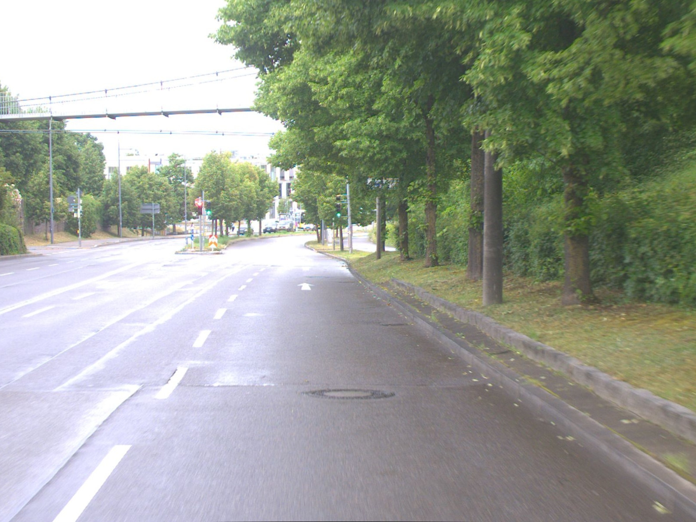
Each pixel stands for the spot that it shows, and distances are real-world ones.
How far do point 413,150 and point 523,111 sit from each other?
91.3 feet

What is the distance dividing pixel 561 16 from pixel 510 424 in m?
7.18

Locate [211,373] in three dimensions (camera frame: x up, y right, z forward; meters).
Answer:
(-1.19, -1.46, 15.93)

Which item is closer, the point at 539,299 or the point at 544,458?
the point at 544,458

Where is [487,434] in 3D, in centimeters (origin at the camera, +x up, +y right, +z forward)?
(-129, 105, 1116)

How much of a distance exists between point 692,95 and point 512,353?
312 inches

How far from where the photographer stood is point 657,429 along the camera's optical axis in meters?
10.4

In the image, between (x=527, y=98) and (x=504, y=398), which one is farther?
(x=527, y=98)

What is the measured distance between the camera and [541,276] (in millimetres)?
27402

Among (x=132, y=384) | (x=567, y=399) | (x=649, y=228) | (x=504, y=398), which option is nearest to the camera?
(x=567, y=399)

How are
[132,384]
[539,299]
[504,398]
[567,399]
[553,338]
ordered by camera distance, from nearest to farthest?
[567,399], [504,398], [132,384], [553,338], [539,299]

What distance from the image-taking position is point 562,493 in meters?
8.83

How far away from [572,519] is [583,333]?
856 cm

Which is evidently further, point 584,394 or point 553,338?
point 553,338

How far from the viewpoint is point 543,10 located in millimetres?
17274

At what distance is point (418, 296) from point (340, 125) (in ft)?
58.7

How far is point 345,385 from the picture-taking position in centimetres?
1477

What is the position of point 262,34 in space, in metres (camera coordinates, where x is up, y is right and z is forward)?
(4.33, -1.64, 28.63)

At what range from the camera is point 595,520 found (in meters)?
7.95

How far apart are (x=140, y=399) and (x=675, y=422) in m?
5.22

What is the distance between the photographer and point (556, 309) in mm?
19836

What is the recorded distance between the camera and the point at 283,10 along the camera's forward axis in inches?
1130

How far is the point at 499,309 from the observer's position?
21316 millimetres
